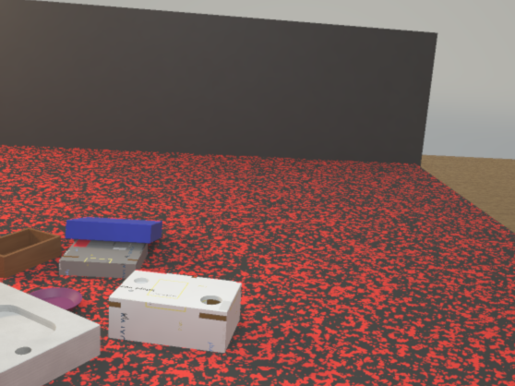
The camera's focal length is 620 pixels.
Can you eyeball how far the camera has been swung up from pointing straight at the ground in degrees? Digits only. 74
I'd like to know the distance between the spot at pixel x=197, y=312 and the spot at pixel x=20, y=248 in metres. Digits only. 0.34
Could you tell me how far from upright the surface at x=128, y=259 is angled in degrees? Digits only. 88
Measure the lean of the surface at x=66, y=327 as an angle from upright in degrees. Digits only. 90
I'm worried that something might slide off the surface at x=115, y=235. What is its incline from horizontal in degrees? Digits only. 74
